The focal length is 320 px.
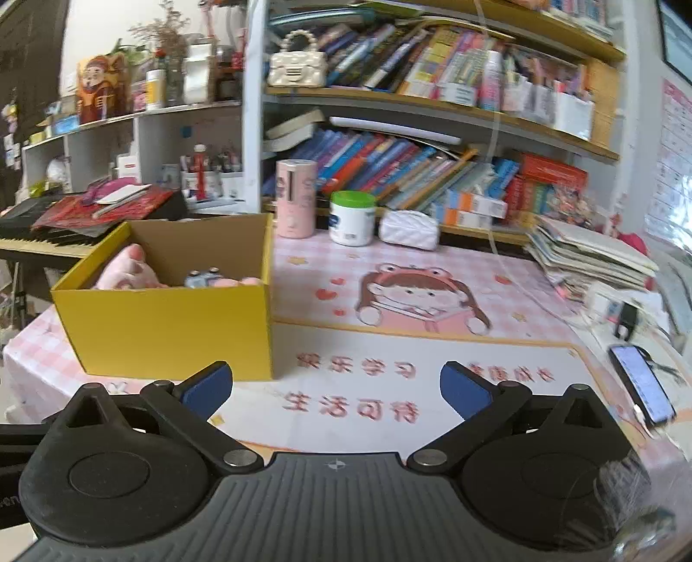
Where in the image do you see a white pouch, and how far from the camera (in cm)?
[409, 229], 66.5 cm

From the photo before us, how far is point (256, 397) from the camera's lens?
0.32m

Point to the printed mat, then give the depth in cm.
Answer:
[433,359], 38.5 cm

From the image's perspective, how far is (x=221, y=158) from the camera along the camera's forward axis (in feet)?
2.96

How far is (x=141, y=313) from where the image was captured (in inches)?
10.57

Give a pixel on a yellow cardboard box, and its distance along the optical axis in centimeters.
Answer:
(173, 329), 28.3 centimeters

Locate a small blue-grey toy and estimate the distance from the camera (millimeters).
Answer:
(202,277), 439 millimeters

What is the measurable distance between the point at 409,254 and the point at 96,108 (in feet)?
3.45

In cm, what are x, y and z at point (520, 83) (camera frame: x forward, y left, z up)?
(52.9, -41.5, 45.9)

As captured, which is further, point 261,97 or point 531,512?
point 261,97

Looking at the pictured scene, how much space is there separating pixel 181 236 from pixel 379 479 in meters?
0.48

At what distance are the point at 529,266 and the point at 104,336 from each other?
816 mm

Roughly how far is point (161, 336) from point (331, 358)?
0.19 meters

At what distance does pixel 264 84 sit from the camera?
0.64 metres

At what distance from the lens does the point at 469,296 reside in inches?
20.71

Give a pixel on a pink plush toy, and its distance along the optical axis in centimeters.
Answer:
(123, 270), 29.7 centimeters

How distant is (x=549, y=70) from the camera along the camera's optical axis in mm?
516

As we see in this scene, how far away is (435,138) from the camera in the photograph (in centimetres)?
69.5

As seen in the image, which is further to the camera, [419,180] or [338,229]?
[419,180]

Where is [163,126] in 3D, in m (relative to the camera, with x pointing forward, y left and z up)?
(0.872, 0.575, 0.542)

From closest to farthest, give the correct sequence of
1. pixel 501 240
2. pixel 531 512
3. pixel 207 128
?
pixel 531 512 → pixel 501 240 → pixel 207 128

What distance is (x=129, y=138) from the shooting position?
1.00 metres

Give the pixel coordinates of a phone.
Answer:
[642, 385]
